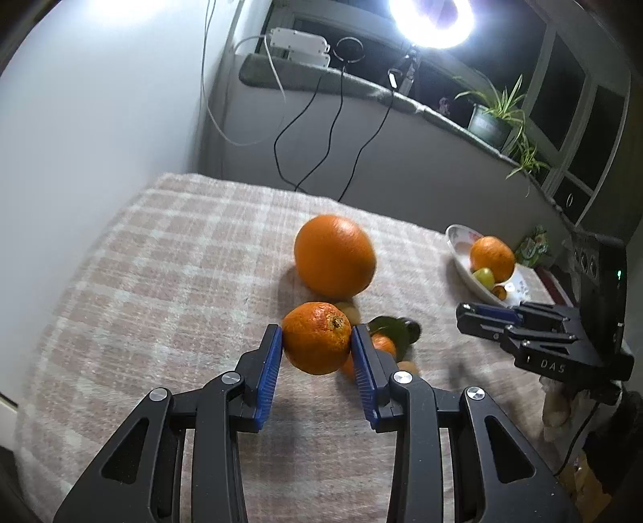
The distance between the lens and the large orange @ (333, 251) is 18 cm.
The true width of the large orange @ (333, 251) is 6 cm.
